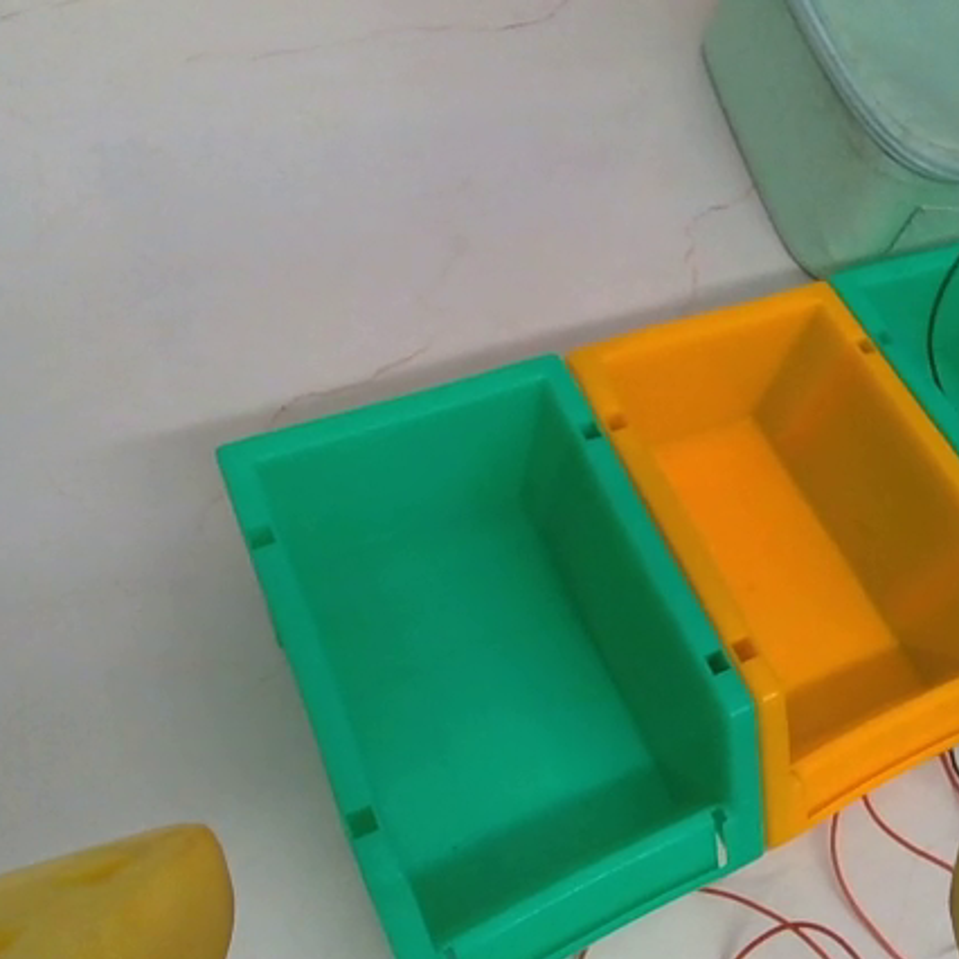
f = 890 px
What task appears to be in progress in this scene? Possibly sorting items into containers
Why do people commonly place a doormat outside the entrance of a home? It allows people to wipe dirt and moisture from their shoes before entering.
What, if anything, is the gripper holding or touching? Nothing visible
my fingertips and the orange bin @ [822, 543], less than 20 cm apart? No.
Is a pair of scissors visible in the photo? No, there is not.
